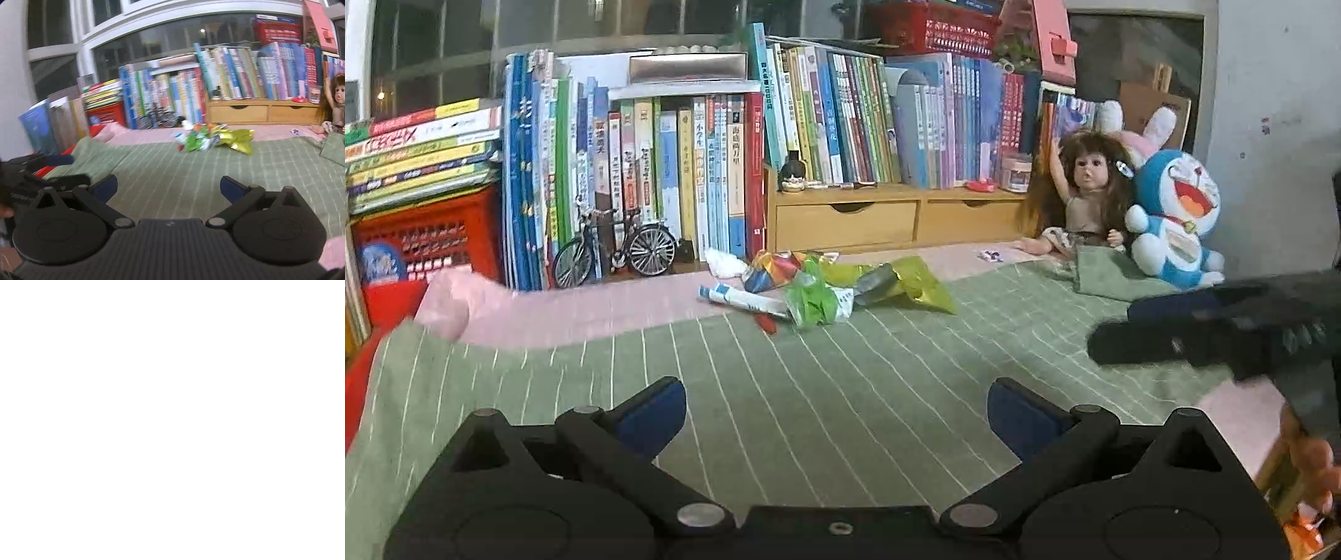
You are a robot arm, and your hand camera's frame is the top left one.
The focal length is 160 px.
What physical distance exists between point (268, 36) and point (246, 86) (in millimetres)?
237

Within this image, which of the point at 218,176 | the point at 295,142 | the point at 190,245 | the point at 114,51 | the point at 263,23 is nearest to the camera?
the point at 190,245

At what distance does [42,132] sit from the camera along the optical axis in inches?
19.03

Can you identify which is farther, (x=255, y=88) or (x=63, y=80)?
(x=63, y=80)

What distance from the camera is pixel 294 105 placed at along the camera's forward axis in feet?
1.528

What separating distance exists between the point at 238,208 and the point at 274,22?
2.276ft

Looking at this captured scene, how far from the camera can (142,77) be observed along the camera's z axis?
2.062 feet

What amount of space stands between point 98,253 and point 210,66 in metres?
0.648

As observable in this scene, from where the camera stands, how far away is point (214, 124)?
53.5 cm

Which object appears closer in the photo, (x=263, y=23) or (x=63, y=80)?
(x=263, y=23)

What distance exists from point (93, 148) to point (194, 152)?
1.157 ft

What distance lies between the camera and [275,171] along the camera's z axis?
0.978ft

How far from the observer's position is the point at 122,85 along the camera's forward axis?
0.638m

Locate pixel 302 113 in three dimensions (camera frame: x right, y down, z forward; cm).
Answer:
(51.1, -9.2, 45.7)

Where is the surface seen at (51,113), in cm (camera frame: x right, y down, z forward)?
(-47.2, -9.5, 50.2)

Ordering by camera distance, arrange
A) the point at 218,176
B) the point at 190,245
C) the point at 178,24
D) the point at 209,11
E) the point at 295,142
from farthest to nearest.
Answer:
the point at 178,24 > the point at 209,11 > the point at 295,142 > the point at 218,176 > the point at 190,245

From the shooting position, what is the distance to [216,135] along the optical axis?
39.5 cm

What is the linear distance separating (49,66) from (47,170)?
62.5cm

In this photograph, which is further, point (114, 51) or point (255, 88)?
point (114, 51)

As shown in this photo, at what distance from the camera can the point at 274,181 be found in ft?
0.894

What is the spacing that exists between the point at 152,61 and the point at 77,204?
829 mm

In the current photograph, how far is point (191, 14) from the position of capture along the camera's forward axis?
590 mm

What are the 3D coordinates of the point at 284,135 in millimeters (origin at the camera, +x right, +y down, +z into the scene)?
(365, -5, 420)
